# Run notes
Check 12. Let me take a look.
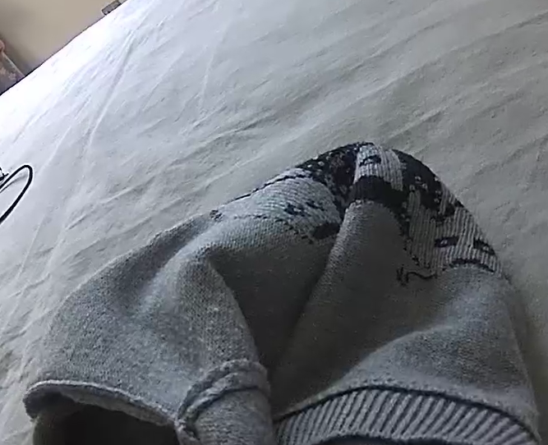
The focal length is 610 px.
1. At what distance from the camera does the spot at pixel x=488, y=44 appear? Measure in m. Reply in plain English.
Along the camera's viewing axis, the spot at pixel x=488, y=44 is 0.379 m out.
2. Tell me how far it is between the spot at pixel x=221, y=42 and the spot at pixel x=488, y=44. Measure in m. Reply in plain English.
distance from the spot at pixel x=221, y=42 to the spot at pixel x=488, y=44 is roughly 0.392 m
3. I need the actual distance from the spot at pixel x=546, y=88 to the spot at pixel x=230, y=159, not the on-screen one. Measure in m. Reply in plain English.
A straight line from the spot at pixel x=546, y=88 to the spot at pixel x=230, y=159 would be 0.239 m long.
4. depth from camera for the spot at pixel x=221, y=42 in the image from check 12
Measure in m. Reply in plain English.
Relative to the camera, the spot at pixel x=221, y=42 in the image from check 12 sits at a depth of 0.703 m.
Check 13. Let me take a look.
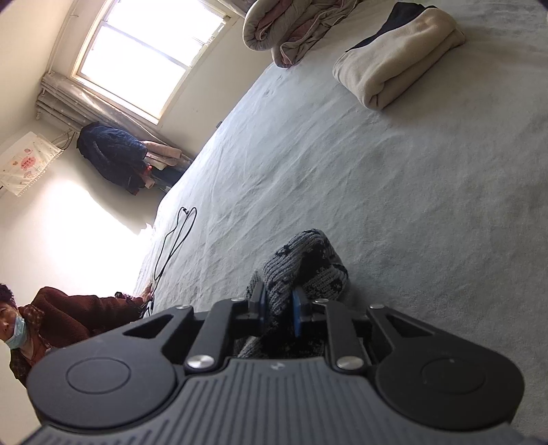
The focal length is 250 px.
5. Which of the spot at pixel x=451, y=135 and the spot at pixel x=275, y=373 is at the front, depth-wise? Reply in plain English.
When the spot at pixel x=451, y=135 and the spot at pixel x=275, y=373 are compared by distance to the camera, the closer is the spot at pixel x=275, y=373.
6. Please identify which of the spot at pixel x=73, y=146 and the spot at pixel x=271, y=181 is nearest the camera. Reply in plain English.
When the spot at pixel x=73, y=146 and the spot at pixel x=271, y=181 are compared by distance to the camera, the closer is the spot at pixel x=271, y=181.
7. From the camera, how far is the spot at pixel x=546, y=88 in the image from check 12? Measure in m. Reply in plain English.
In camera coordinates, the spot at pixel x=546, y=88 in the image from check 12 has a depth of 0.314 m.
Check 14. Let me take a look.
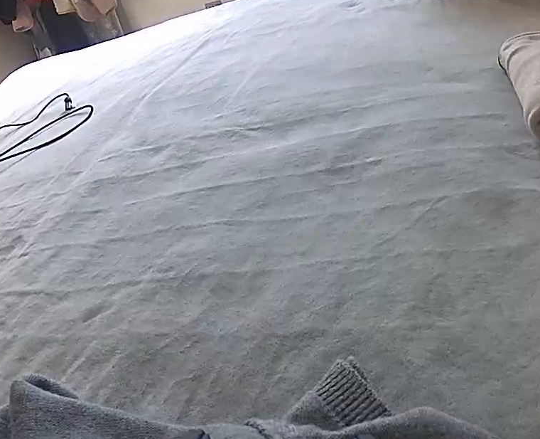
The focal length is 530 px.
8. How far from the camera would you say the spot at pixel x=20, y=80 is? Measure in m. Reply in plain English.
The estimated depth of the spot at pixel x=20, y=80 from the camera is 1.597 m.
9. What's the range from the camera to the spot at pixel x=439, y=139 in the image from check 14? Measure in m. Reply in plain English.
The camera sees the spot at pixel x=439, y=139 in the image from check 14 at a depth of 0.405 m.
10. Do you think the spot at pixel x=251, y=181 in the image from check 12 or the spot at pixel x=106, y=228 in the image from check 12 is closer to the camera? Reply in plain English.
In the depth comparison of the spot at pixel x=251, y=181 in the image from check 12 and the spot at pixel x=106, y=228 in the image from check 12, the closer one is the spot at pixel x=251, y=181 in the image from check 12.
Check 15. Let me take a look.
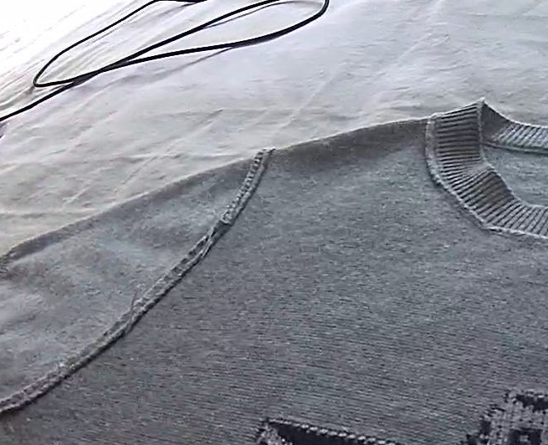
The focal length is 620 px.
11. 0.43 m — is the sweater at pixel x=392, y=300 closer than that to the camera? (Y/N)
Y
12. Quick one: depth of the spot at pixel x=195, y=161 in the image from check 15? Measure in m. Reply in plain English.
The spot at pixel x=195, y=161 in the image from check 15 has a depth from the camera of 0.393 m.
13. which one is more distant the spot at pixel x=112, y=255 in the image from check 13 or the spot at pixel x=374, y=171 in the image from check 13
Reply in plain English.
Of the pair the spot at pixel x=112, y=255 in the image from check 13 and the spot at pixel x=374, y=171 in the image from check 13, the one farther out is the spot at pixel x=112, y=255 in the image from check 13.
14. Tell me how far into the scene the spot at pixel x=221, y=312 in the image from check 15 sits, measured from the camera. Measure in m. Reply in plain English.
The distance from the camera to the spot at pixel x=221, y=312 in the image from check 15 is 0.261 m.
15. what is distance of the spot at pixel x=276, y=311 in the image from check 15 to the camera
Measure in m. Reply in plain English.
The z-distance from the camera to the spot at pixel x=276, y=311 in the image from check 15 is 0.250 m.
